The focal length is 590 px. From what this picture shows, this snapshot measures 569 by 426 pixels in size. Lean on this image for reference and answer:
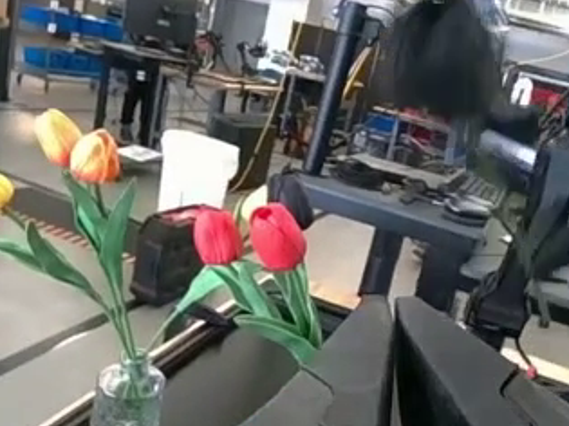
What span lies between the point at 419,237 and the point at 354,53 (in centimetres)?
43.0

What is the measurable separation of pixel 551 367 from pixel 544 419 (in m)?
0.976

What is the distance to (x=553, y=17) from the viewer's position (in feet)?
16.689

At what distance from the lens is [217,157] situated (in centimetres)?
334.5

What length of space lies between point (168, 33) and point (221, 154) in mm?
1522

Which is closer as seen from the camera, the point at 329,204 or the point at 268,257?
the point at 268,257

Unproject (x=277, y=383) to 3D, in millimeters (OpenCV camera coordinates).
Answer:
(-8, 220, 755)

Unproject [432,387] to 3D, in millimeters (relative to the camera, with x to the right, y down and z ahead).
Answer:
(20, 23, 75)

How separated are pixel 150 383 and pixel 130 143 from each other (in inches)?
178.87

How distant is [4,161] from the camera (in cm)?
423.1

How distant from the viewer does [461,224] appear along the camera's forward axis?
1196 mm

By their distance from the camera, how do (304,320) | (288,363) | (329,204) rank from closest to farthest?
1. (304,320)
2. (288,363)
3. (329,204)

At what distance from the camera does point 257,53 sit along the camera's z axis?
5.604m

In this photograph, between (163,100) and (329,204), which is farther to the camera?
(163,100)

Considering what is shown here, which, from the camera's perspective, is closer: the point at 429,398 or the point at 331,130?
the point at 429,398

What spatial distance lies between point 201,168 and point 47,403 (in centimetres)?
167.7

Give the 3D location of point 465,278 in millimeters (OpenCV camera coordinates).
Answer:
(380, 138, 1198)

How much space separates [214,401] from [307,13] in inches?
207.78

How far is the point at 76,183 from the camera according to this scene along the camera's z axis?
478mm

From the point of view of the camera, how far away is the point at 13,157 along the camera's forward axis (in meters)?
4.356

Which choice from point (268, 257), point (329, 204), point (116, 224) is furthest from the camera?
point (329, 204)

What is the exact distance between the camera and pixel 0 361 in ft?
6.986

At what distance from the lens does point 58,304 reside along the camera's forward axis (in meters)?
2.595
